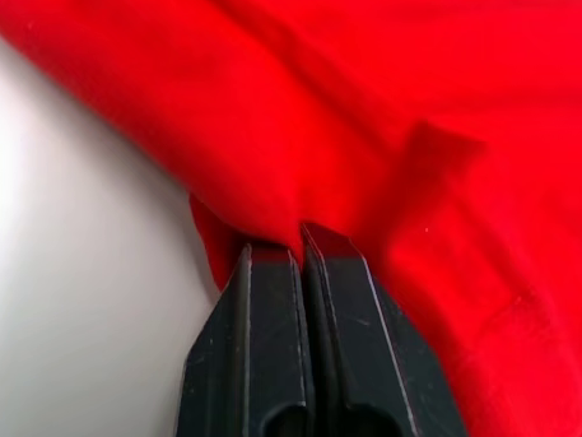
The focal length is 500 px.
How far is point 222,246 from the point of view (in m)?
0.097

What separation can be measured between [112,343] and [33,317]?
0.056 ft

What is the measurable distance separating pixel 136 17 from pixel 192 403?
10.2cm

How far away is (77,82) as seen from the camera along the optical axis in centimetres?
11.5

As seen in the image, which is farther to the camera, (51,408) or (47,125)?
(47,125)

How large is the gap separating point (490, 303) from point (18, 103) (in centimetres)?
11.9

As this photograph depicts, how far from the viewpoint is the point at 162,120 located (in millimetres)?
103

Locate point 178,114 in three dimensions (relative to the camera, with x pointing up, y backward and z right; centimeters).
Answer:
(2.2, -10.3, -2.4)

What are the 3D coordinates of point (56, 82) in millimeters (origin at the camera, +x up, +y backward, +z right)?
(35, -123, -60)

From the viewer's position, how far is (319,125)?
0.113 meters

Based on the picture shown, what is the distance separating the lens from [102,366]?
0.092m

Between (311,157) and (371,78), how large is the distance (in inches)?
1.13

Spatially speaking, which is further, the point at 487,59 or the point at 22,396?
the point at 487,59

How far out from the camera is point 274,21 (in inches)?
4.92

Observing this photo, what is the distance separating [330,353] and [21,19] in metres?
0.120

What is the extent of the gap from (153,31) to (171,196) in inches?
1.75

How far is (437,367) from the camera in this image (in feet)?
0.210

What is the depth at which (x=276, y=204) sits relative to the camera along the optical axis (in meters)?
0.087

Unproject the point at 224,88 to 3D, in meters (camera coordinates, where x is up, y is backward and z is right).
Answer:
(0.029, -0.108, -0.015)

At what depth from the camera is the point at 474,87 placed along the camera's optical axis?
0.126 meters
